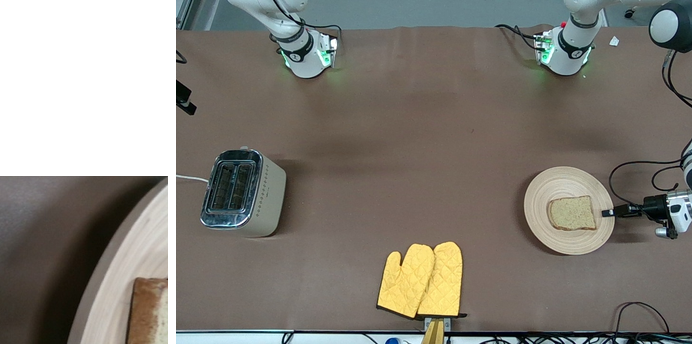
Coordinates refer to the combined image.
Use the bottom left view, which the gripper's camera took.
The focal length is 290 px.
The distance between the lens and the spot at (95, 294) is 13.6 centimeters.
The camera sees the spot at (71, 203) at a depth of 17.1 centimeters.
Of the spot at (7, 303) and the spot at (82, 219), the lower depth value goes to the spot at (7, 303).
